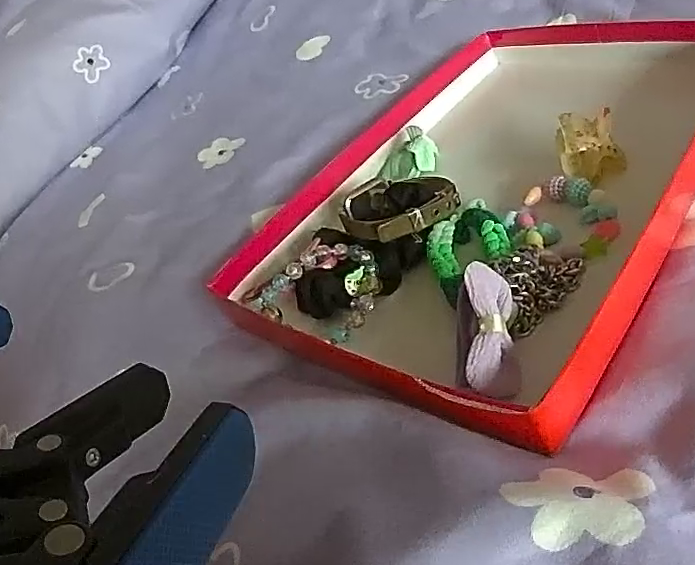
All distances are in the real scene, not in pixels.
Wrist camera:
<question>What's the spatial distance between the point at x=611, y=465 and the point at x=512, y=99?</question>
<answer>Roughly 283 mm in a straight line.</answer>
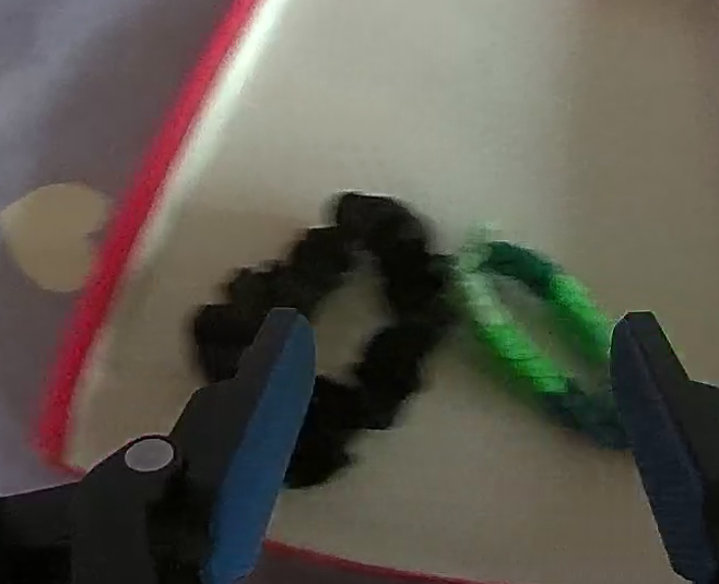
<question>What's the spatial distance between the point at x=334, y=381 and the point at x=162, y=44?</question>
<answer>Roughly 145 mm in a straight line.</answer>
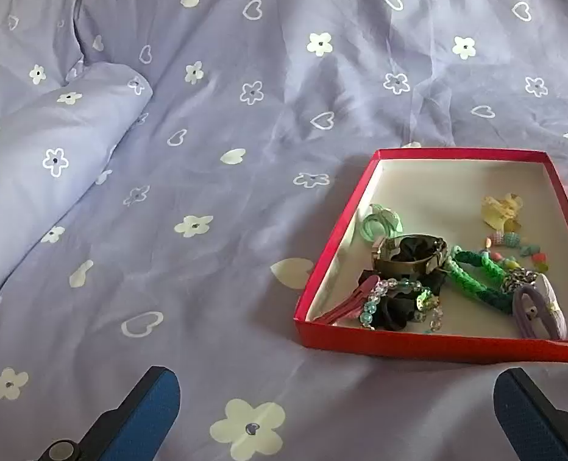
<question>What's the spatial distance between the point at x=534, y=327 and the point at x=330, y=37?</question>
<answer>Roughly 537 mm in a straight line.</answer>
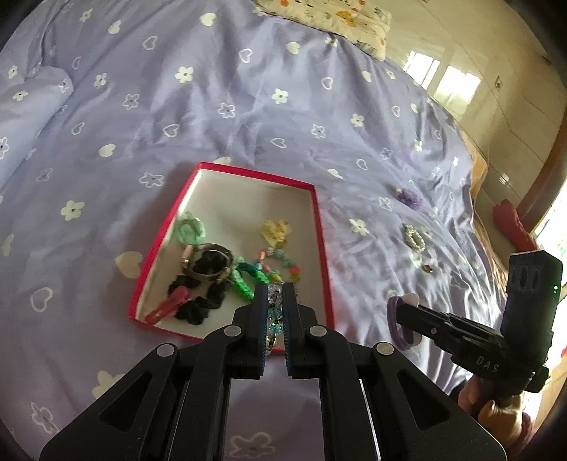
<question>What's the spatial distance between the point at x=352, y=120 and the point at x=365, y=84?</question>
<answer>Roughly 127 mm in a straight line.</answer>
